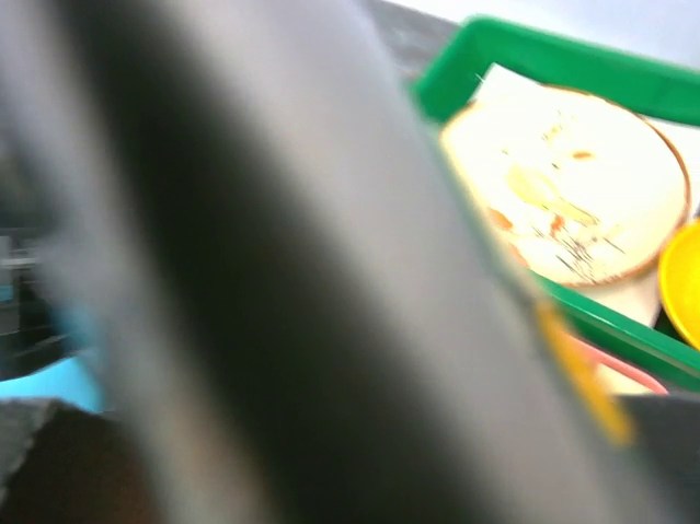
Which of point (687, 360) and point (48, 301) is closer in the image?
point (48, 301)

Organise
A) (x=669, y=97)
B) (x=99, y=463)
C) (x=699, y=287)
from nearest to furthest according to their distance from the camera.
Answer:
(x=99, y=463) → (x=699, y=287) → (x=669, y=97)

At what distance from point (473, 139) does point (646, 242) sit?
160 millimetres

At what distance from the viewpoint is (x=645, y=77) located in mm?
362

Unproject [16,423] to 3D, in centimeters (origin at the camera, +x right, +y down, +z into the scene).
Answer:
(-2.6, 1.3, 3.3)

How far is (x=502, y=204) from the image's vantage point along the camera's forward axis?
358mm

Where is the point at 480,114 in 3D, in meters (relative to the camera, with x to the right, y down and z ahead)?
(0.119, -0.135, 0.389)

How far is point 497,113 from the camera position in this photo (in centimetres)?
39.2

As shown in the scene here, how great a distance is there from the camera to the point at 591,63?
0.381 m

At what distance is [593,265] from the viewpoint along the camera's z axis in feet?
1.048

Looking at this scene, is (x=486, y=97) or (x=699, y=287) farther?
(x=486, y=97)

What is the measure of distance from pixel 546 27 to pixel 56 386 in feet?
1.967

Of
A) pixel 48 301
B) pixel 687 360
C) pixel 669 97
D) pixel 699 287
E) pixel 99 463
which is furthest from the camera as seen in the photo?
pixel 669 97

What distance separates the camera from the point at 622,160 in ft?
1.179

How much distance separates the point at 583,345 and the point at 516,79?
26.2 centimetres

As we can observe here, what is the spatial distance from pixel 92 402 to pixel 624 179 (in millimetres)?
474

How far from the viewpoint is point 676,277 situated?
0.291 m

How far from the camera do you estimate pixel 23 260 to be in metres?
0.193

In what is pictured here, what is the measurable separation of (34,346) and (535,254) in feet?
1.105

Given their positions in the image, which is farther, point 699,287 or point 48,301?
point 699,287

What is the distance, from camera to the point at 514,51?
0.413m

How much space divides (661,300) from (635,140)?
14.3 cm

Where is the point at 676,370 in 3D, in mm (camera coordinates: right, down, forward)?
(213, 71, 276)
